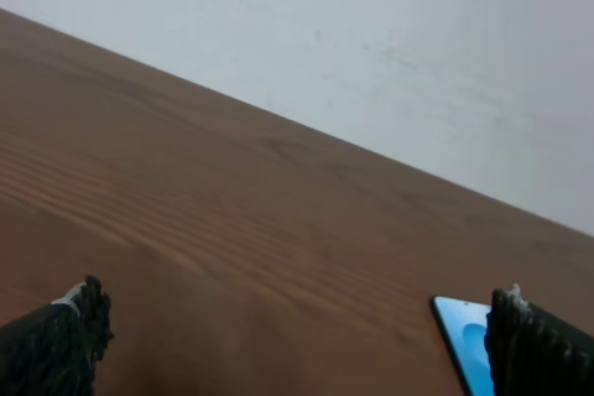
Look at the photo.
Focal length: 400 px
The arm's lateral step to align the jaws with the phone located at (462, 314) is 5.8 inches right.
In camera coordinates, the phone located at (462, 314) has a depth of 14.4 inches.
